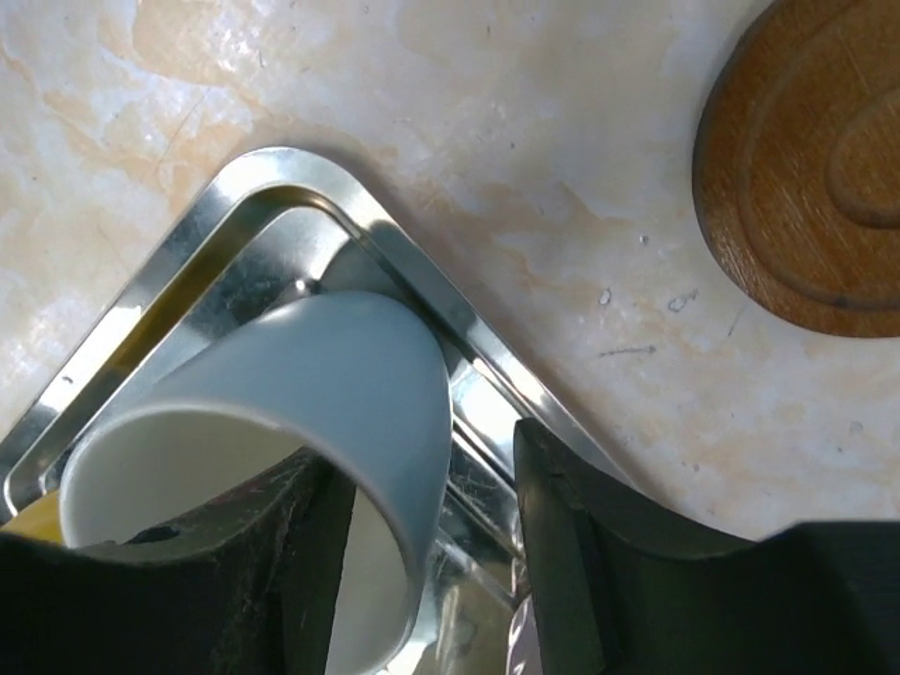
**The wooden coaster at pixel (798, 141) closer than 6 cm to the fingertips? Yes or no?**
No.

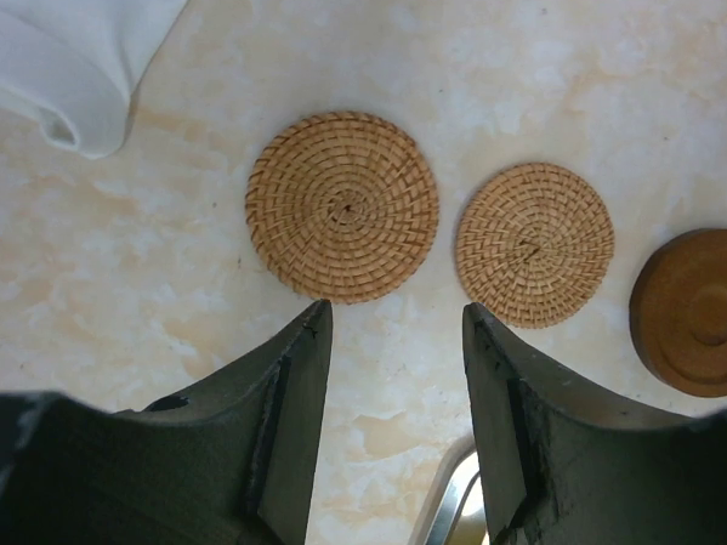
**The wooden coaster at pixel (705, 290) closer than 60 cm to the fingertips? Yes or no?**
Yes.

